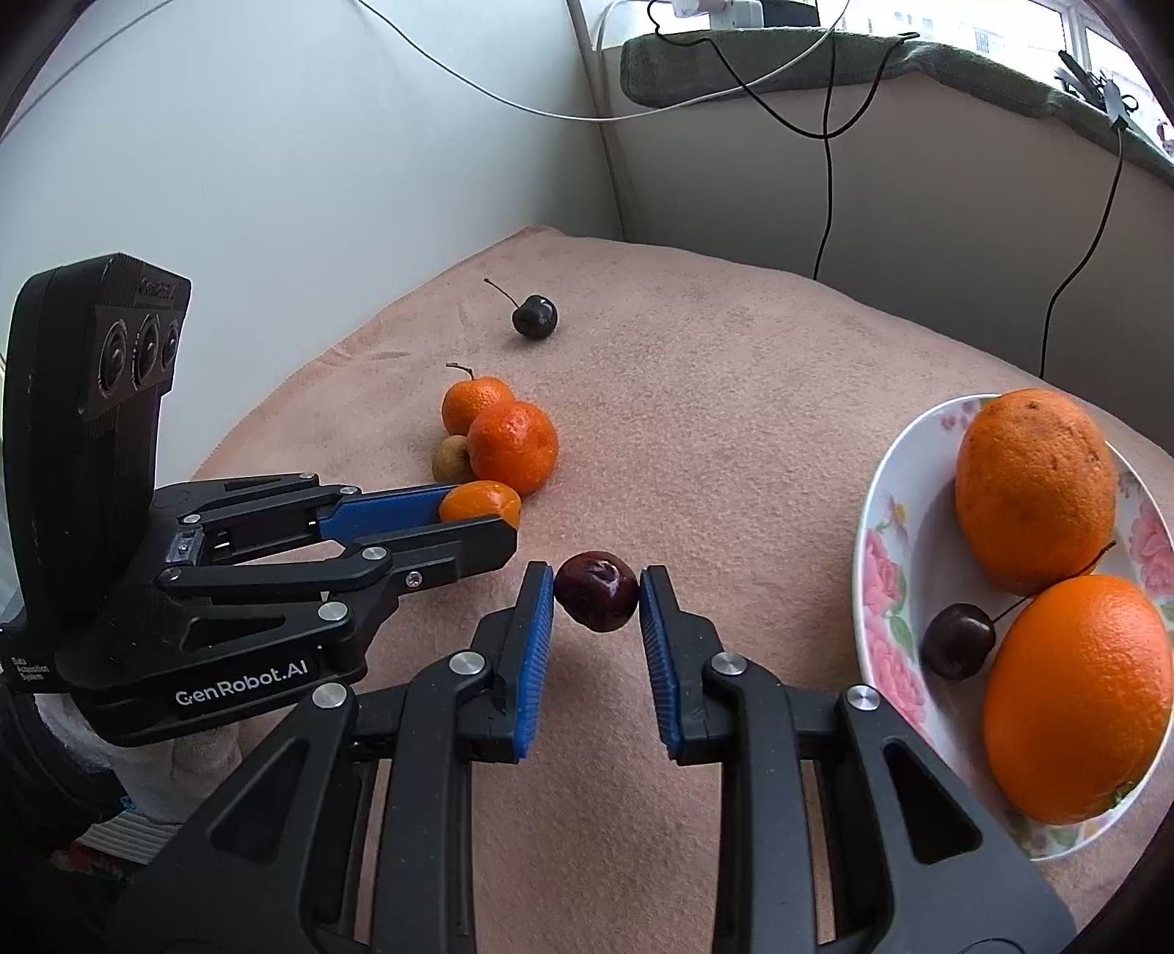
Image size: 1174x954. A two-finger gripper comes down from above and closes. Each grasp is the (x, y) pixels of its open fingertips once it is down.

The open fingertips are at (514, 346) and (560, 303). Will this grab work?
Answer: Yes

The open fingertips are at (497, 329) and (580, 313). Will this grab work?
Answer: Yes

